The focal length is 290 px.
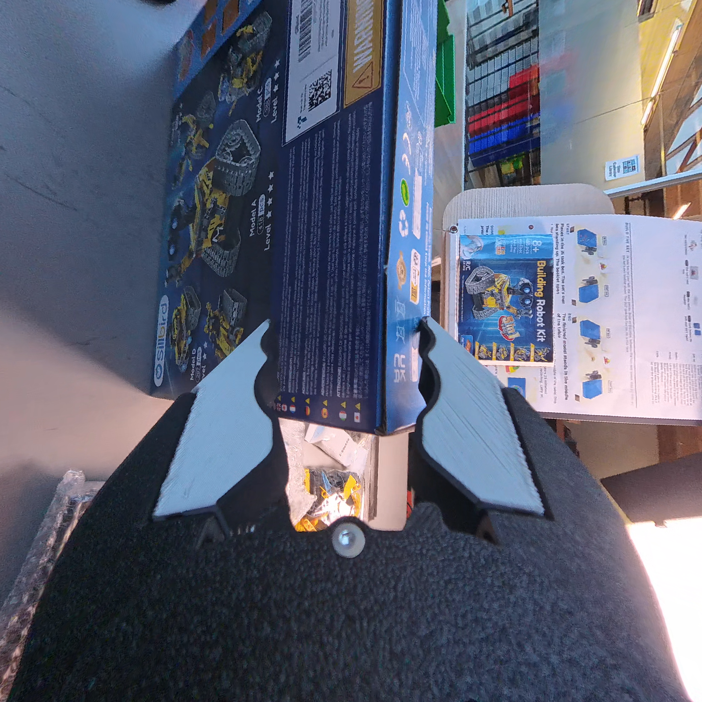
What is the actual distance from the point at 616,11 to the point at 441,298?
5.541 m

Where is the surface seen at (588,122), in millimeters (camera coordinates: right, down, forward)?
(2732, -2635, 3393)

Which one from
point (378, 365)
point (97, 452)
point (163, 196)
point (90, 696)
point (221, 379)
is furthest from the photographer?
point (163, 196)

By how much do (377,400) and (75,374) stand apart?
0.728 feet

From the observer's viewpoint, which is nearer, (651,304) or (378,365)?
(378,365)

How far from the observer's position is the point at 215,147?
205mm

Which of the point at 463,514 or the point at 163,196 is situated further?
the point at 163,196

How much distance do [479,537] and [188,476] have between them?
0.213ft

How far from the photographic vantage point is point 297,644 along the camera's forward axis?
41 mm

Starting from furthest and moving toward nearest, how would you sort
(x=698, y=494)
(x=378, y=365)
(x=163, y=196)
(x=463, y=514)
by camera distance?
(x=698, y=494) > (x=163, y=196) > (x=378, y=365) > (x=463, y=514)

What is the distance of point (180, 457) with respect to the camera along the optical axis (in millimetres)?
70

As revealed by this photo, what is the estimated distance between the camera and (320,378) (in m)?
0.137

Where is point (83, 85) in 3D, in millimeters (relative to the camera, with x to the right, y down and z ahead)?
(-193, -192, 213)

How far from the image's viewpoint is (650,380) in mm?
398

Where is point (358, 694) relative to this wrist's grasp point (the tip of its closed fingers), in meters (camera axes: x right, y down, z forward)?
(0.001, 0.058, -0.116)

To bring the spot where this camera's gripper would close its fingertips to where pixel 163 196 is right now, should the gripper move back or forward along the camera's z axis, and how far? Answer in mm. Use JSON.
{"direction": "forward", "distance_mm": 103}

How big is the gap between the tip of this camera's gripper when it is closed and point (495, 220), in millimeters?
402

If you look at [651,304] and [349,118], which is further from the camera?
[651,304]

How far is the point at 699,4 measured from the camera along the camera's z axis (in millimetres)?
3044

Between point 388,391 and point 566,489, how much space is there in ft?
0.216

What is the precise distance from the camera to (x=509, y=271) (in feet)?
1.387

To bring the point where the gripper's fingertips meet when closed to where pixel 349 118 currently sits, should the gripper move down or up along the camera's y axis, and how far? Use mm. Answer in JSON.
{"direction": "up", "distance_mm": 91}

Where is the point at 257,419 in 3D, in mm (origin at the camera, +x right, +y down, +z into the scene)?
(-26, 19, 80)

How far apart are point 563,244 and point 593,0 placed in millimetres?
5601

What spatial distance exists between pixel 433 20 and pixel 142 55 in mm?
243

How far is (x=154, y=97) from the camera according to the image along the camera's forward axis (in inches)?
9.91

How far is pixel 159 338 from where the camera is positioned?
240mm
